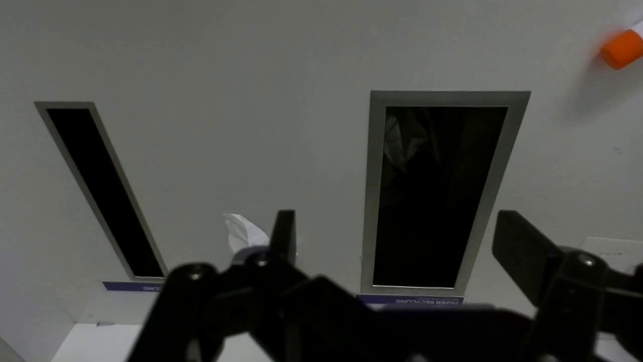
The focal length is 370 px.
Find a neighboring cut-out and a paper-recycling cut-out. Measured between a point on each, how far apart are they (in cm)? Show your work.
Neighboring cut-out: at (103, 186), depth ≈ 48.4 cm
Paper-recycling cut-out: at (432, 201), depth ≈ 46.9 cm
Offset across the image ≈ 42.8 cm
Depth offset = 48.4 - 46.9 = 1.5 cm
Total distance = √(offset across the image² + depth offset²) = √(42.8² + 1.5²) = 42.8 cm
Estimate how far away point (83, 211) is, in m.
0.515
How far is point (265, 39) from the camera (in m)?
0.354
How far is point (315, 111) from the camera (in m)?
0.399
